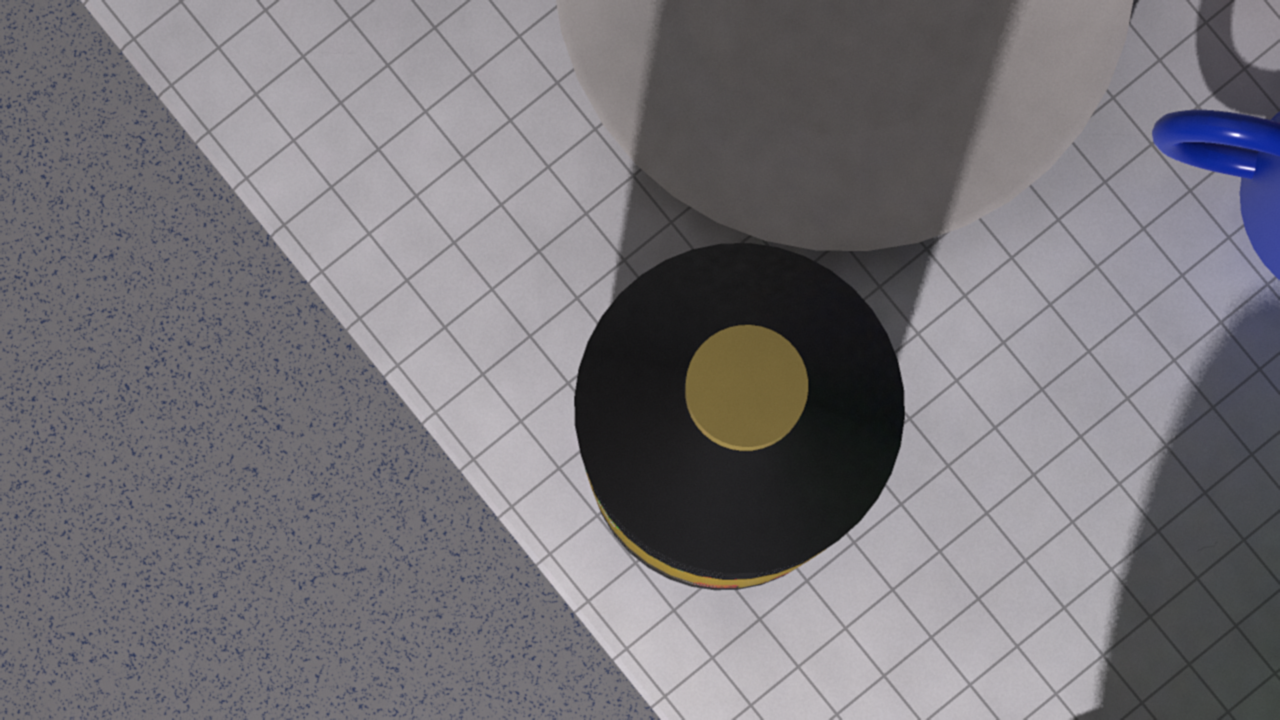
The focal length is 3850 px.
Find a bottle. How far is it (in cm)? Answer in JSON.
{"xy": [737, 414], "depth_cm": 94.2}
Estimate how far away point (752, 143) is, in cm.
125.2
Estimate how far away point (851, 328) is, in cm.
100.5
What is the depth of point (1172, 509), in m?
1.25
